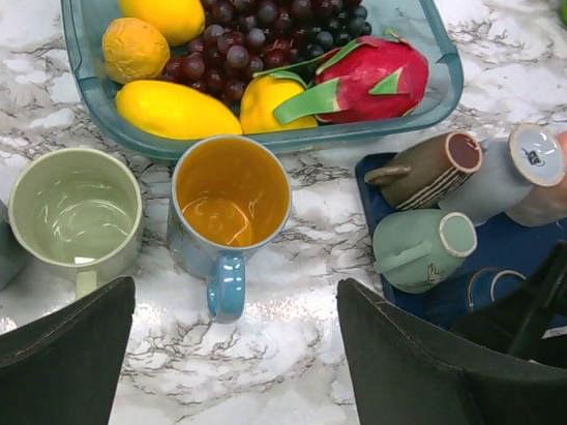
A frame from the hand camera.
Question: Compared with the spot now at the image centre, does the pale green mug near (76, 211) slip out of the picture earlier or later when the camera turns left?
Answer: later

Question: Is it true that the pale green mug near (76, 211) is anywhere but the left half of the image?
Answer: no

